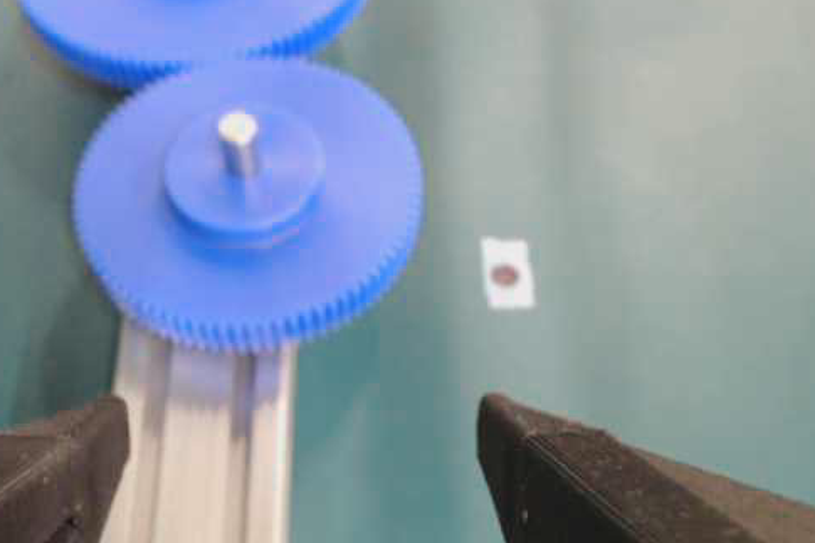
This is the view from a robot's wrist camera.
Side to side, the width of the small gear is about 121 millimeters.
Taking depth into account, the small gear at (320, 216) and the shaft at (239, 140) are 38 millimeters apart.
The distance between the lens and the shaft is 348 millimeters.
